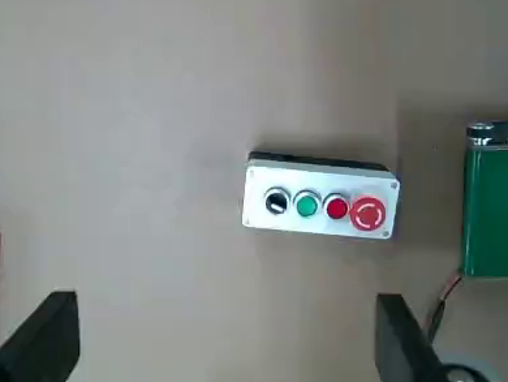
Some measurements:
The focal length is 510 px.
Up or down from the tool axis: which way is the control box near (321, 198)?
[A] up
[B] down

B

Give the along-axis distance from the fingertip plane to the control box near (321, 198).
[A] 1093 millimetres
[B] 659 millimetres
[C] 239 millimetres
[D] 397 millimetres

D

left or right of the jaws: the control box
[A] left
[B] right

B

